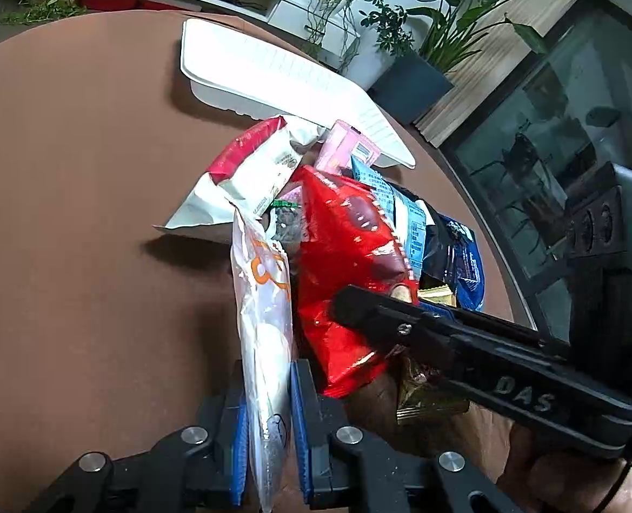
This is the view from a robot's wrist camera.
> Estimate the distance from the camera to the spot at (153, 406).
13.8 cm
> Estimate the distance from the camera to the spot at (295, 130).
28.7 cm
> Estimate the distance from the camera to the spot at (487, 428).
26.0 cm
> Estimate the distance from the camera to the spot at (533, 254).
274.8 cm
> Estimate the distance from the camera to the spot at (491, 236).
279.9 cm
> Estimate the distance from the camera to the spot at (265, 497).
8.5 cm
